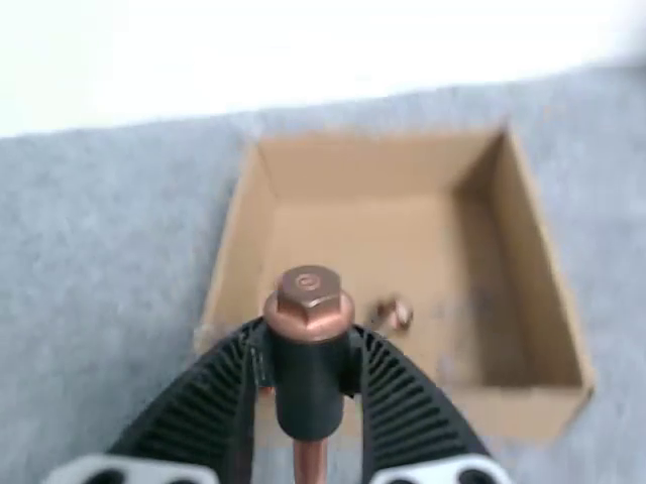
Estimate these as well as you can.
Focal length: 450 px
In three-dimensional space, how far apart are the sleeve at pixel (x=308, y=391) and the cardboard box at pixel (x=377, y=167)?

197 mm.

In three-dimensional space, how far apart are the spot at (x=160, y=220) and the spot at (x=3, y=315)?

107 mm.

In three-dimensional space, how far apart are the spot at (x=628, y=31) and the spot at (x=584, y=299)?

251 mm.

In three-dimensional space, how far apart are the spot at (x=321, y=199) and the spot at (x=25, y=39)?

261 mm.

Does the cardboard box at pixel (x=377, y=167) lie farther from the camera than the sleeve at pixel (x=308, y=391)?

Yes.

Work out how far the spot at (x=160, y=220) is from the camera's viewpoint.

316 mm.

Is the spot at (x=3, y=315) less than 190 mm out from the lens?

No.

